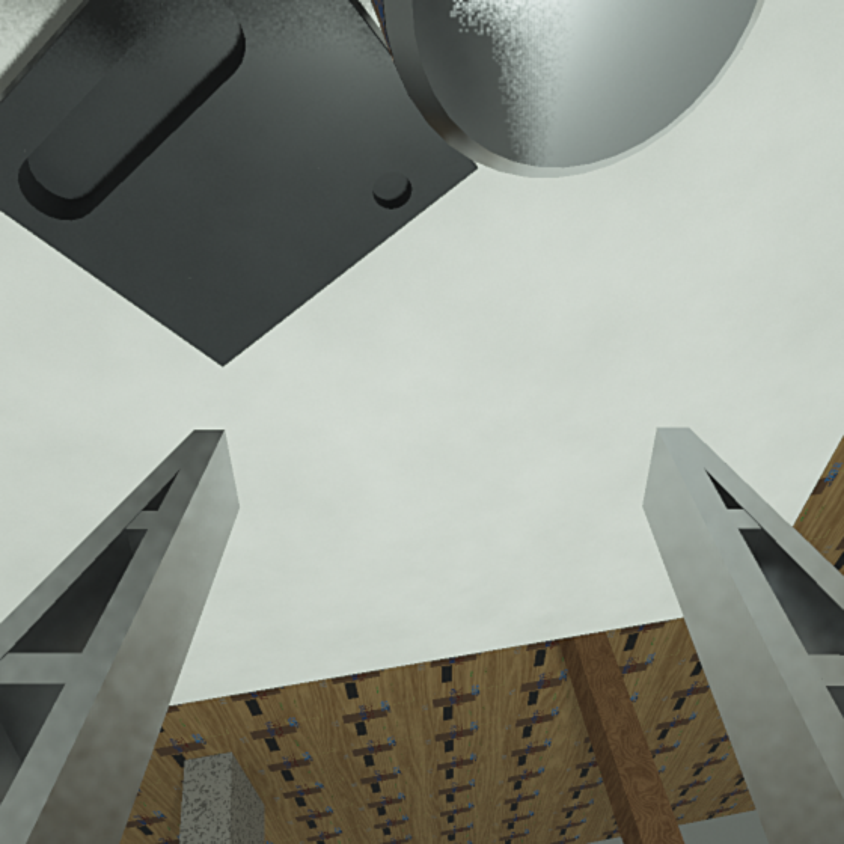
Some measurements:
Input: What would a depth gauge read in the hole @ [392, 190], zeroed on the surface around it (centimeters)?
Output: Around 0.7 cm
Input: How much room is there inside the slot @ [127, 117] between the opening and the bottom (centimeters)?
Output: Around 1.4 cm
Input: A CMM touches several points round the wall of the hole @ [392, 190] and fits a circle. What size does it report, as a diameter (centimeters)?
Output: Around 1.3 cm
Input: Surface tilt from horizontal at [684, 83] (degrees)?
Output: Around 0 deg
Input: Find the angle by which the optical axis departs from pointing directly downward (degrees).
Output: Around 46 deg
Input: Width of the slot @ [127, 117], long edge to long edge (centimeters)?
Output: Around 2.3 cm
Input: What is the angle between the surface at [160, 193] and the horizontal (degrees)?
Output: Around 0 deg
